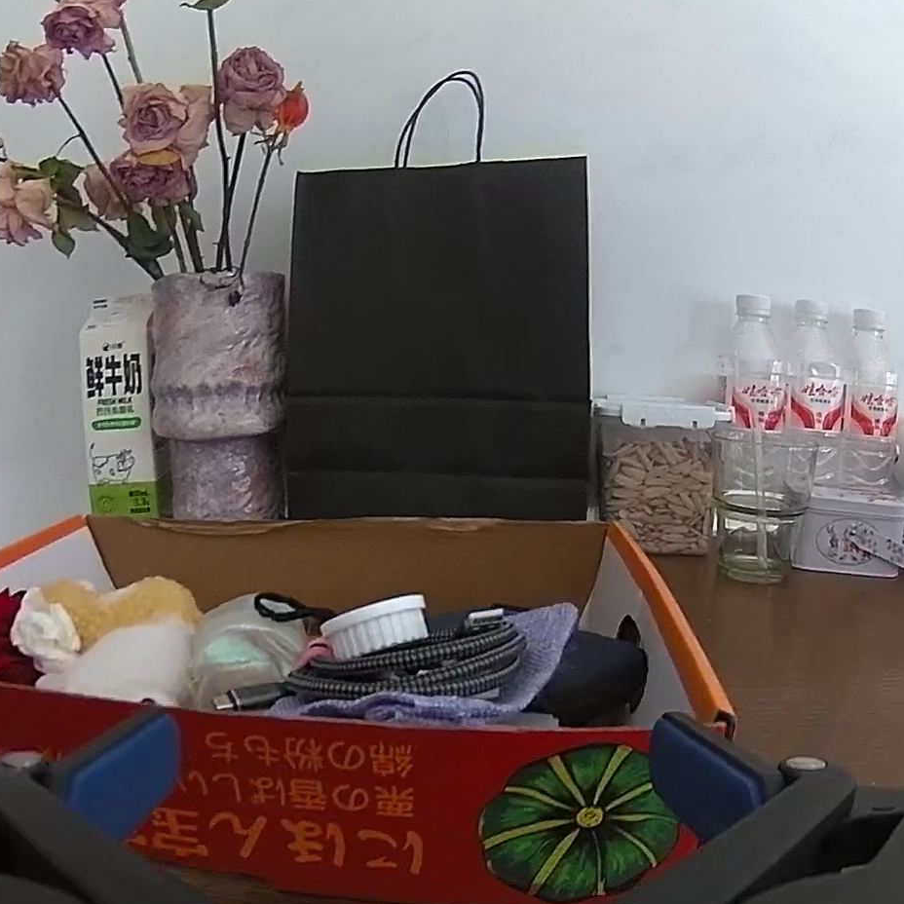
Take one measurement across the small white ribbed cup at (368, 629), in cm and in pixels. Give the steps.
Actual size ≈ 4.1 cm
Edges: (322, 643), (425, 613)
Size in the image = √((425 − 322)² + (643 − 613)²) = 107 px
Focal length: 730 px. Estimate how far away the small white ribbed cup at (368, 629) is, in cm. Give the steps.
Depth = focal length × actual size ÷ size in the image = 730 × 4.1 ÷ 107 = 28.0 cm
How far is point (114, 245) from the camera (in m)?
0.703
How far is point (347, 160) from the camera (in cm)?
63.5
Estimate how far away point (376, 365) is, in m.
0.583
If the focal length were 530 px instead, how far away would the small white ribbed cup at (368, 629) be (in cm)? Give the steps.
Depth = focal length × actual size ÷ size in the image = 530 × 4.1 ÷ 107 = 20.3 cm
